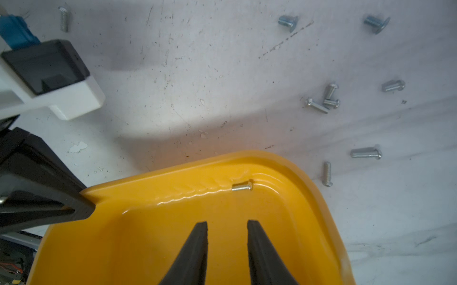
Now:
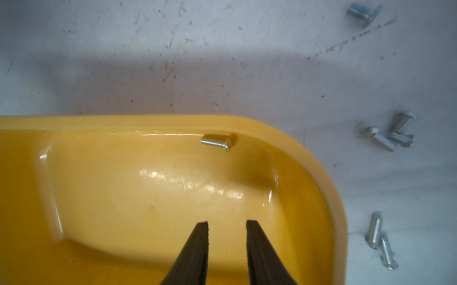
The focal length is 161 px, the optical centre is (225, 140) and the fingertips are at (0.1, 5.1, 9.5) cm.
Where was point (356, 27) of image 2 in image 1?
[287, 31]
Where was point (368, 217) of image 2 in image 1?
[321, 165]
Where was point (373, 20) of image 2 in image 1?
[296, 25]
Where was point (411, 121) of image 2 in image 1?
[335, 89]
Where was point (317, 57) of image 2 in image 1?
[264, 55]
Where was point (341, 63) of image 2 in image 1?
[282, 57]
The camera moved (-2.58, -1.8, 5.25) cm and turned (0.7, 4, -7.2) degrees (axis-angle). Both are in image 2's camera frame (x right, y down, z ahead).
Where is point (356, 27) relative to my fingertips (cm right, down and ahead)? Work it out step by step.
Same point in image 1: (287, 31)
Lens distortion: small
Corrected for the turn = (287, 31) rotated by (-0.7, -4, 7.2) degrees = (286, 44)
Shift in x = 286 - 356 = -70 px
Pixels from centre = 286 - 225 = 61 px
Depth = (focal length × move right - pixels from centre × move ahead) / shift = (161 × (-2.58) - 61 × 5.25) / (-70) = (-415.38 - 320.25) / (-70) = -735.63 / (-70) = 10.5 cm
Right of the camera ≈ 8.6 cm
Down from the camera ≈ -6.9 cm
From the fingertips = (right, down, depth) - fingertips = (8.6, -6.9, 10.5) - (0.1, 5.1, 9.5) = (8.5, -12.0, 1.0) cm
If I closed now, would that point be between the fingertips? no
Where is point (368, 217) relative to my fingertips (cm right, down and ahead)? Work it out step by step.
Same point in image 1: (321, 165)
Lens distortion: small
Corrected for the turn = (321, 165) rotated by (-0.7, -4, 7.2) degrees = (303, 177)
Shift in x = 303 - 368 = -65 px
Pixels from centre = 303 - 225 = 78 px
Depth = (focal length × move right - pixels from centre × move ahead) / shift = (161 × (-2.58) - 78 × 5.25) / (-65) = (-415.38 - 409.5) / (-65) = -824.88 / (-65) = 12.7 cm
Right of the camera ≈ 11.3 cm
Down from the camera ≈ 5.7 cm
From the fingertips = (right, down, depth) - fingertips = (11.3, 5.7, 12.7) - (0.1, 5.1, 9.5) = (11.2, 0.6, 3.2) cm
If I closed now, would that point be between the fingertips? no
